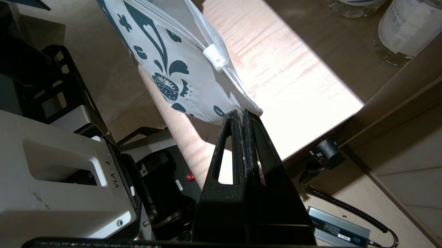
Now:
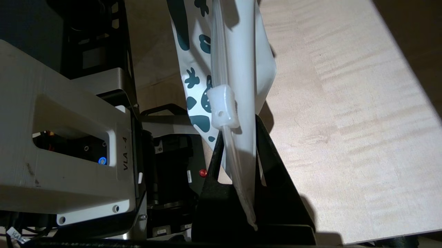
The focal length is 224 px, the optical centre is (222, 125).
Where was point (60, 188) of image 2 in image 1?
[67, 208]
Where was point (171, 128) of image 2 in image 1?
[148, 149]
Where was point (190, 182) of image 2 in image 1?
[181, 189]
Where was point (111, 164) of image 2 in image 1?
[103, 184]
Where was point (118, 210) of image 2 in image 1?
[122, 224]
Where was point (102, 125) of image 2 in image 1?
[84, 154]
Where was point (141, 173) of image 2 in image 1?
[132, 187]
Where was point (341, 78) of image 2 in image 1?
[251, 51]
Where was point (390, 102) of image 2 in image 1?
[286, 56]
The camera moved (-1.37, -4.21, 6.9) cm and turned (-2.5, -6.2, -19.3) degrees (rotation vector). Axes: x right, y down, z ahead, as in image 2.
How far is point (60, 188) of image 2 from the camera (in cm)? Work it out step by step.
In image 1: (67, 208)
Lens distortion: small
Corrected for the turn = (67, 208) rotated by (2.5, 6.2, 19.3) degrees = (86, 145)
Disparity in y = 145 - 188 = -43 px
Pixels from centre = 145 - 125 = 20 px
Depth = (focal length · move down - pixels from centre · move ahead) / disparity = (224 · (-4.21) - 20 · 6.9) / (-43) = (-943.04 - 138) / (-43) = -1081.04 / (-43) = 25.1 cm
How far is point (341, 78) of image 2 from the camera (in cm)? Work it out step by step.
In image 1: (251, 51)
Lens distortion: small
Corrected for the turn = (251, 51) rotated by (2.5, 6.2, 19.3) degrees = (302, 57)
Disparity in x = 302 - 341 = -39 px
Pixels from centre = 302 - 222 = 80 px
Depth = (focal length · move right - pixels from centre · move ahead) / disparity = (224 · (-1.37) - 80 · 6.9) / (-39) = (-306.88 - 552) / (-39) = -858.88 / (-39) = 22.0 cm
